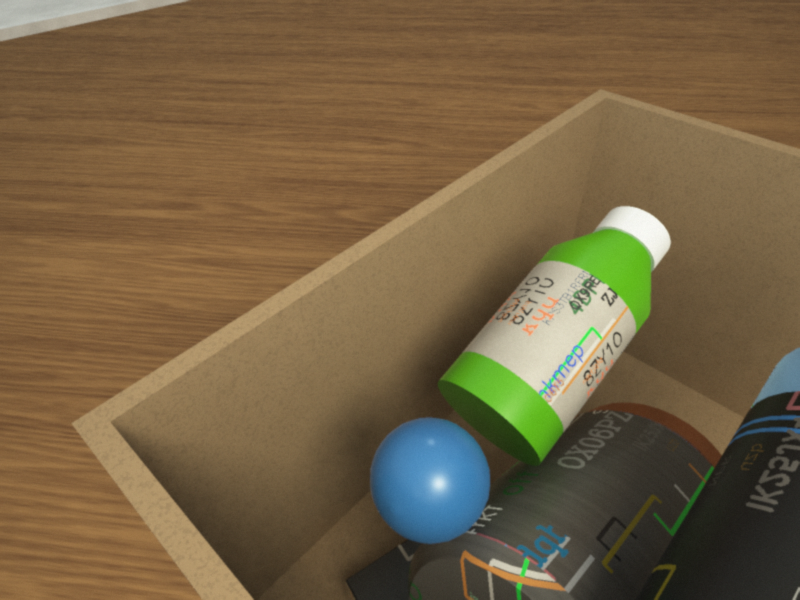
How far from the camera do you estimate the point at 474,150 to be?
0.61 metres

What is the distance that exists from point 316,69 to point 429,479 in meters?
0.73

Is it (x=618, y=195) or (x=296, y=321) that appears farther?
(x=618, y=195)

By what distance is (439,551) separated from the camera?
0.19m

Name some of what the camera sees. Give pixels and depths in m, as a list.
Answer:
- jar (576, 514): 0.186 m

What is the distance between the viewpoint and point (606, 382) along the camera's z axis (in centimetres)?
37.4

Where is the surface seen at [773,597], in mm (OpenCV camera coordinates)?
(76, 60, 114)

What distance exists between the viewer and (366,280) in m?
0.22

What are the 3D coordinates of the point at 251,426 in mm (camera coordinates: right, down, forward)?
(-56, 47, 210)

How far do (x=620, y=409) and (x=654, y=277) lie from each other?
4.78 inches

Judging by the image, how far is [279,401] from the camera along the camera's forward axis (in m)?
0.22

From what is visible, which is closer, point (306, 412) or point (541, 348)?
point (541, 348)

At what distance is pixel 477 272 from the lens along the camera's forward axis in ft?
0.95

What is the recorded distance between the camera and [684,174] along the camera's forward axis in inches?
11.76

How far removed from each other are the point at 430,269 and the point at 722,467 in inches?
5.48

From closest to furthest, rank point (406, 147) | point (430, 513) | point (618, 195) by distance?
point (430, 513)
point (618, 195)
point (406, 147)

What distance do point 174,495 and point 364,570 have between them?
111mm

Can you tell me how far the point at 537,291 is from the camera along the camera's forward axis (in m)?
0.22
